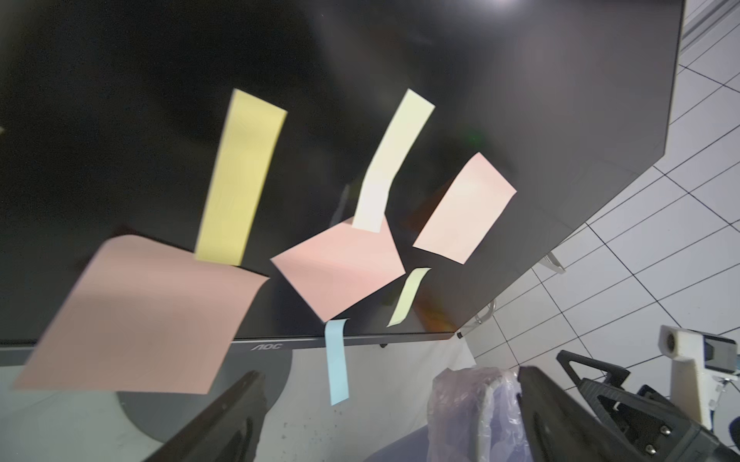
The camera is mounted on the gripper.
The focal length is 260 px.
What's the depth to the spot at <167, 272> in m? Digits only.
0.135

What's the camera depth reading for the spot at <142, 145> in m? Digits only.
0.099

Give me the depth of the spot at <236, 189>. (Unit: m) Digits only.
0.124

